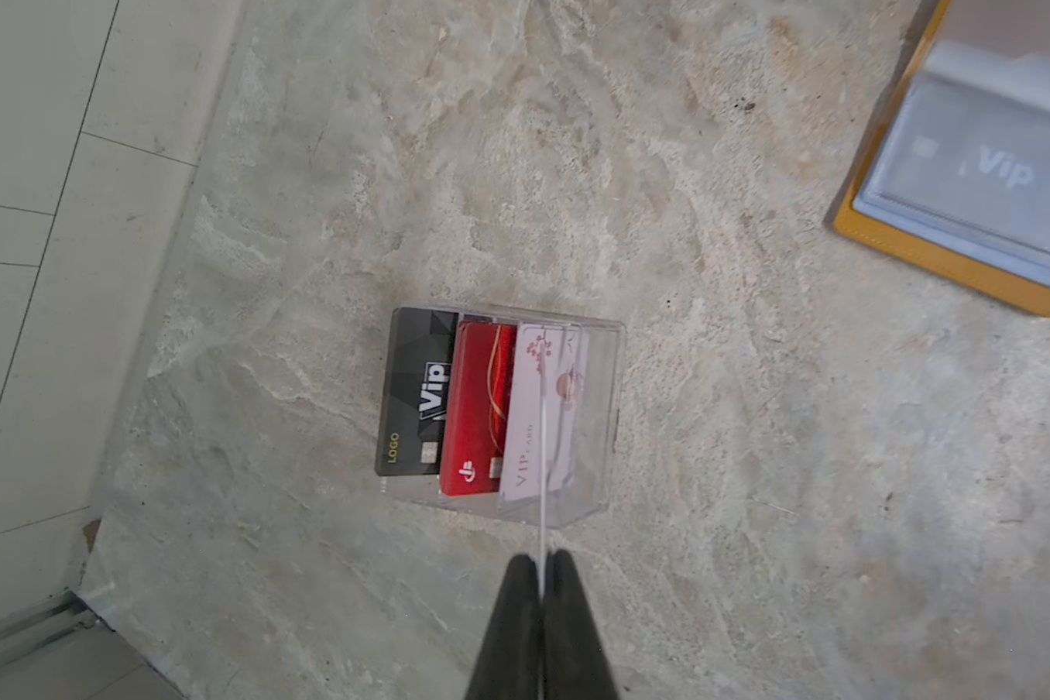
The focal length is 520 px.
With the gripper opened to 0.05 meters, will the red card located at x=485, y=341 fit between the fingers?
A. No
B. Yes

B.

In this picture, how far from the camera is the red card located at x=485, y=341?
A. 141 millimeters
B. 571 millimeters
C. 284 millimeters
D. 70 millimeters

C.

